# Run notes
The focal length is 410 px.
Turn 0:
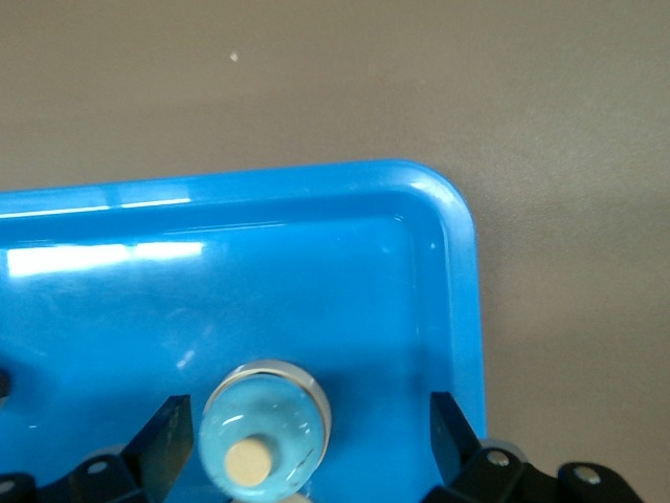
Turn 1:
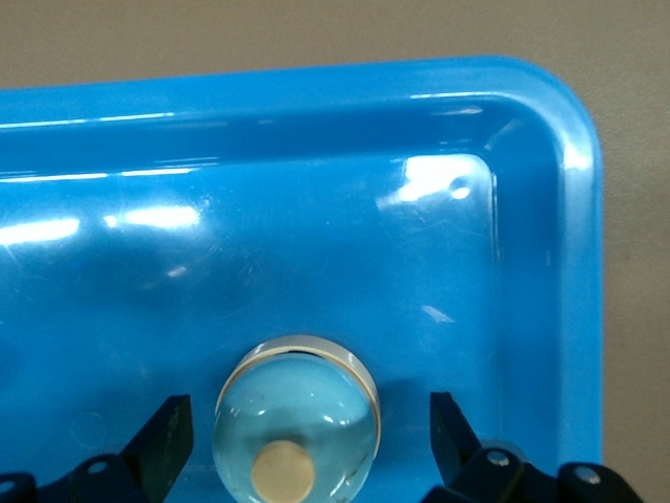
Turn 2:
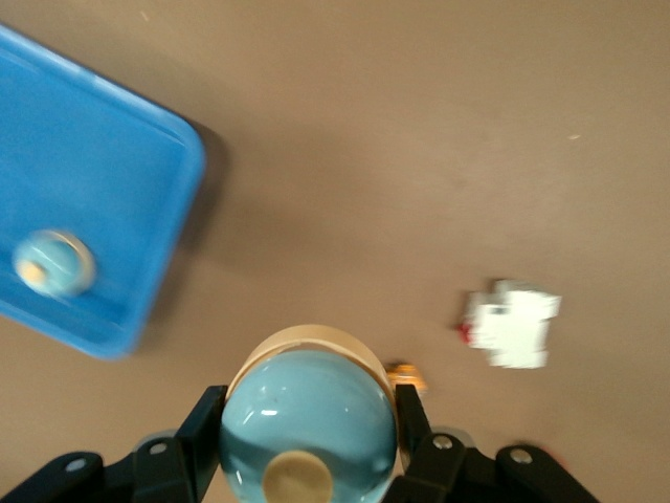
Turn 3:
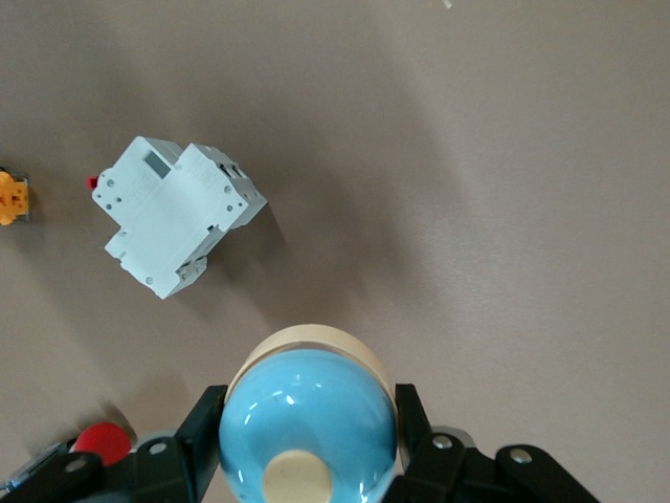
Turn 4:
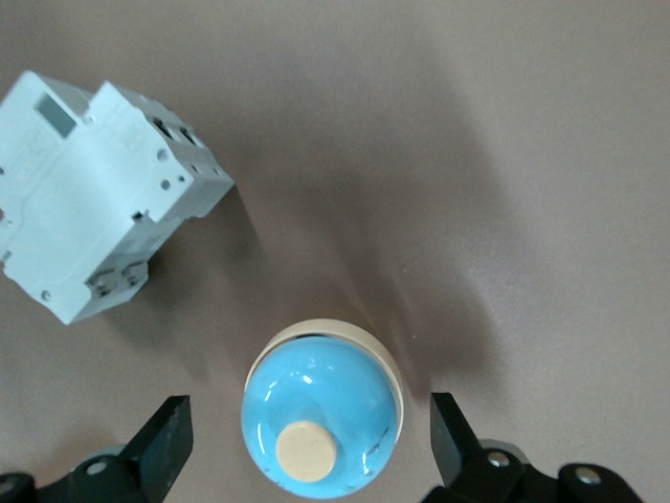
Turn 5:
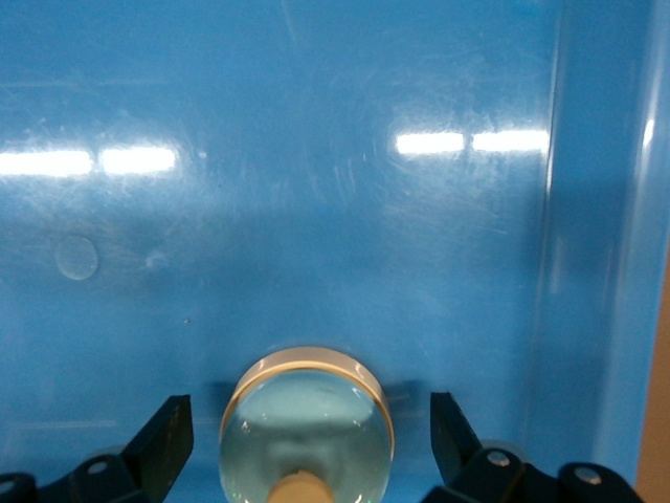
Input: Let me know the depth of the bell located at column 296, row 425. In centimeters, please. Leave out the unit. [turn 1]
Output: 13.2
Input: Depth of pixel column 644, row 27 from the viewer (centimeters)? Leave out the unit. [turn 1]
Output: 15.2
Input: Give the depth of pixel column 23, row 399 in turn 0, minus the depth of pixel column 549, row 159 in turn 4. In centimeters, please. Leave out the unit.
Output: 7.8
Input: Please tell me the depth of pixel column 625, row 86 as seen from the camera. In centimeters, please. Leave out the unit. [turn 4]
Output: 14.0
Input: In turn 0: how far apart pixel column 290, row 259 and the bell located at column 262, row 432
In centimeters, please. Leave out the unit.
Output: 8.3
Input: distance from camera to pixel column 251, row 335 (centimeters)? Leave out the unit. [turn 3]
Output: 25.3
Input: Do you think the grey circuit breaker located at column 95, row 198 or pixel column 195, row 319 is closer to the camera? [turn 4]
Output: grey circuit breaker located at column 95, row 198
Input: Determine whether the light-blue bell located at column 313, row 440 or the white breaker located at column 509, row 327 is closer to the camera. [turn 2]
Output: light-blue bell
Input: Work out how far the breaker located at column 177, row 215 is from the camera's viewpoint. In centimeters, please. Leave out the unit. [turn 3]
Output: 20.8
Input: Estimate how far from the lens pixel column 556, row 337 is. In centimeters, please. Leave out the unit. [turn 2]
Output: 41.2
